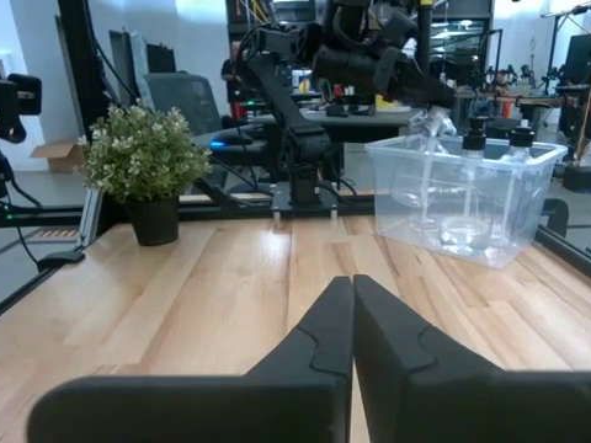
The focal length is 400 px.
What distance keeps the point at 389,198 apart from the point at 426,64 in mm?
791

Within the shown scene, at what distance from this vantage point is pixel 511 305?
1.450 feet

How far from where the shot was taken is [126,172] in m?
0.558

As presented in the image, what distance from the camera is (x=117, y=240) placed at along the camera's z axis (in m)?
0.694

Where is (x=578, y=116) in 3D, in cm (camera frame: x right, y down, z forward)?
(297.0, -110.7, 401.2)

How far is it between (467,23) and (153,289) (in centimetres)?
523.3

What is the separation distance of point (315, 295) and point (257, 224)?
284mm

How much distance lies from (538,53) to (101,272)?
5.277 m

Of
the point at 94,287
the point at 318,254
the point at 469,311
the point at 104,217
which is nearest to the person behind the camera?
the point at 469,311

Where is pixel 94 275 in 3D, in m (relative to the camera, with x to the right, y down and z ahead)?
(-0.279, 0.074, 0.566)

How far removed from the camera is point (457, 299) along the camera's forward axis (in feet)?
1.506

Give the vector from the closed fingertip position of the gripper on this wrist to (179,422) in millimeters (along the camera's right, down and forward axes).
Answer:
(-27, -1, -72)

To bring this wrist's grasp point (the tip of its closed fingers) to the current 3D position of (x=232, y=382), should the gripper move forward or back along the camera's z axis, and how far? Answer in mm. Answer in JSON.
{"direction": "back", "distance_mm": 73}

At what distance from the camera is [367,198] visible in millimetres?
797

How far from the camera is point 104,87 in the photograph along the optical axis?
2.263 ft

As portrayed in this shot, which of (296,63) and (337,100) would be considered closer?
(296,63)

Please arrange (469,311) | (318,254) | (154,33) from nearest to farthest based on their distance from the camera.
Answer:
(469,311) < (318,254) < (154,33)

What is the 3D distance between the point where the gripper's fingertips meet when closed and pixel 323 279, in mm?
418

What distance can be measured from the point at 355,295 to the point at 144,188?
1.785 feet

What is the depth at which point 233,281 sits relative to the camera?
0.530 m

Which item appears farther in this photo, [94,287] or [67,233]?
[67,233]

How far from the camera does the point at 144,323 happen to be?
44.5 centimetres

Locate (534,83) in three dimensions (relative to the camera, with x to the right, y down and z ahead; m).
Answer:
(2.796, -1.617, 4.490)

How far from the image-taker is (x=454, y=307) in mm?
445

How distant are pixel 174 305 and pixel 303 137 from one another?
0.383 metres

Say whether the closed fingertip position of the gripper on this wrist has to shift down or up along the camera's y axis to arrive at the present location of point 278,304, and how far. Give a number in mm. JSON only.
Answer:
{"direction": "down", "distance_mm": 78}

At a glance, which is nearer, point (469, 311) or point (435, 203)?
point (469, 311)
